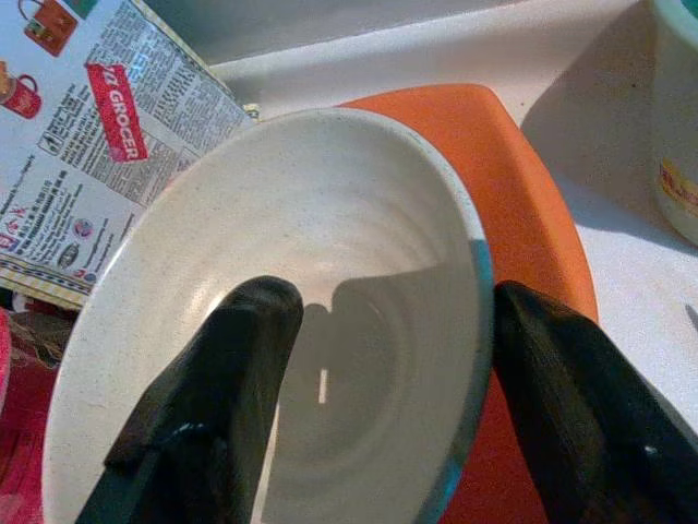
Operator: depth of the white bowl seen at [328, 218]
No need to be exact. Don't use digits.
Robot: Six inches
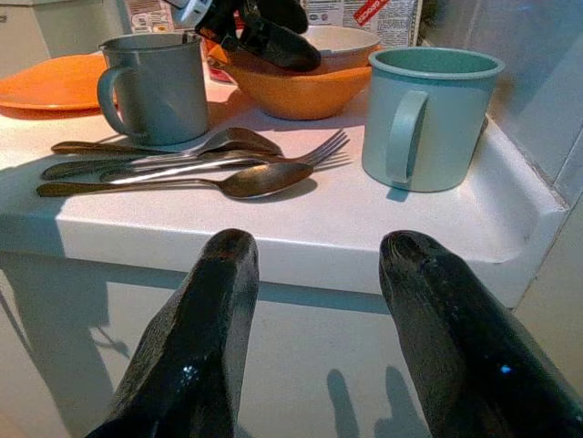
Operator: depth of the surface at [478, 96]
No need to be exact. Don't use digits.
Robot: Nine inches
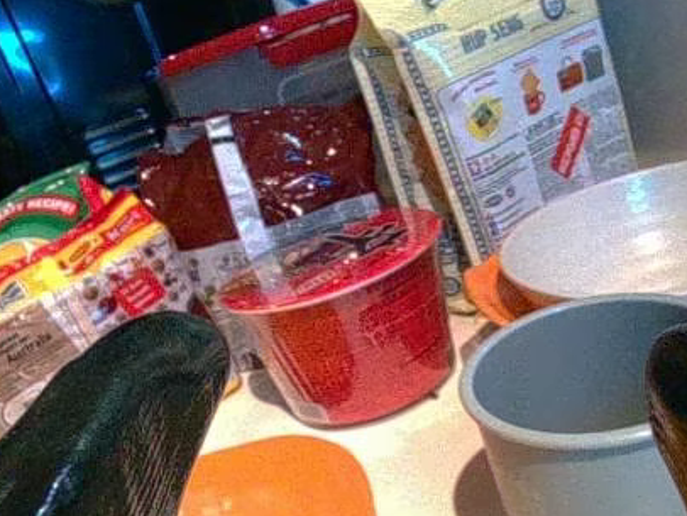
Operator: depth of the grey mug seen at [588, 479]
No need to be exact. Don't use digits.
Robot: Seven inches
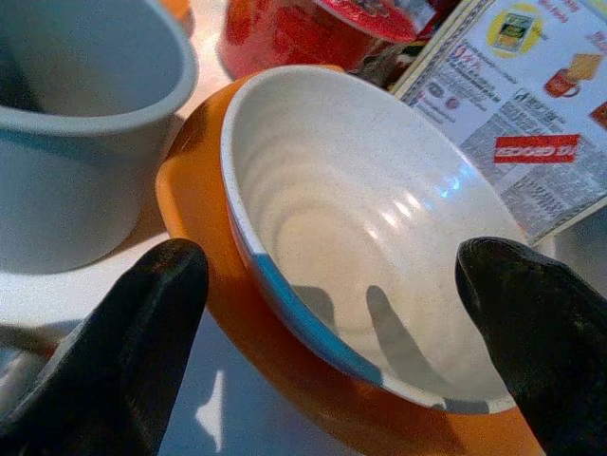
Operator: depth of the orange dish seen at [285, 381]
No need to be exact. Don't use digits.
Robot: Four inches
